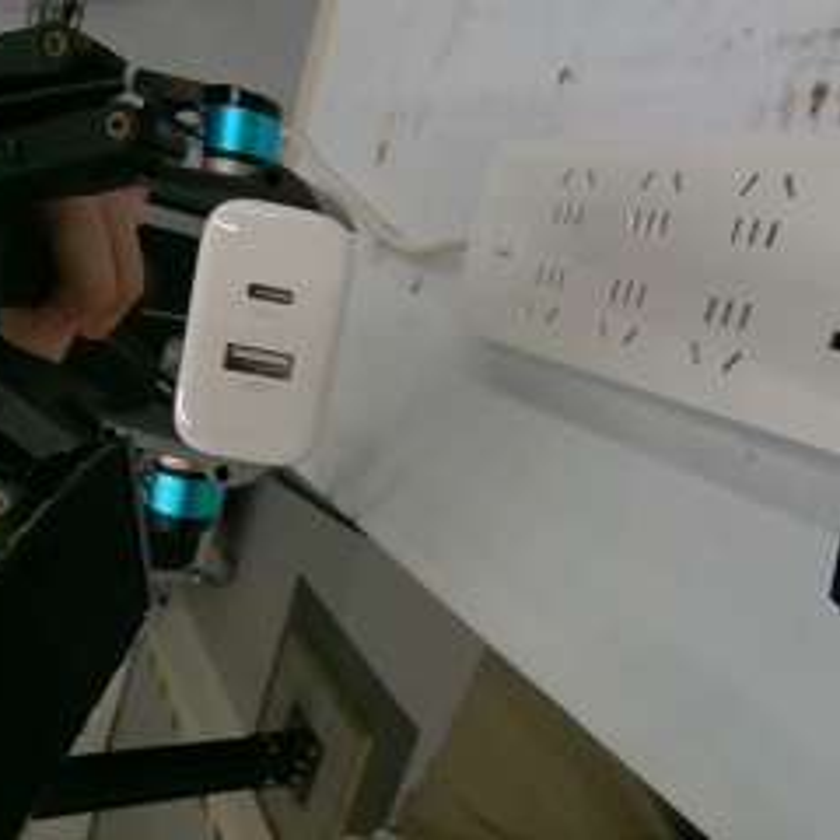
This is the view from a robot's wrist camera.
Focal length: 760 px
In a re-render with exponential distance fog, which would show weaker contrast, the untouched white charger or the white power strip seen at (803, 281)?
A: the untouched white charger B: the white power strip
B
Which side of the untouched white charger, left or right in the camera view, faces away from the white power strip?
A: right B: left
B
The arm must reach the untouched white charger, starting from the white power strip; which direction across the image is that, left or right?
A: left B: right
A
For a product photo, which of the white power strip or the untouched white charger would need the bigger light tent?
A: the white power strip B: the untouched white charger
A
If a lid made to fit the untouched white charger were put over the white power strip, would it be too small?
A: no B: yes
B
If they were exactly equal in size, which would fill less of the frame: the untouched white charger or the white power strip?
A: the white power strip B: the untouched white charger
A
